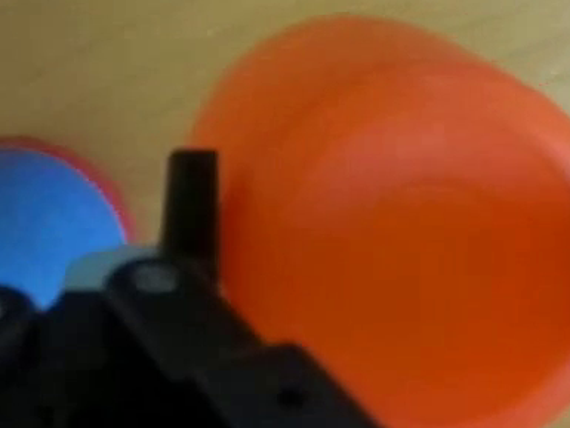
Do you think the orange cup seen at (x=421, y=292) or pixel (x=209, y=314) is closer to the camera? Pixel (x=209, y=314)
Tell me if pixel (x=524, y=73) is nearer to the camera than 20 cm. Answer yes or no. No
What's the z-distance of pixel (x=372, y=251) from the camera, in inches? 6.2 in
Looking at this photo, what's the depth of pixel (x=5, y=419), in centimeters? 11.1 cm
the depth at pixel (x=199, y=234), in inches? 5.4 in
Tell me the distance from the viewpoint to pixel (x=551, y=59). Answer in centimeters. 32.9 cm
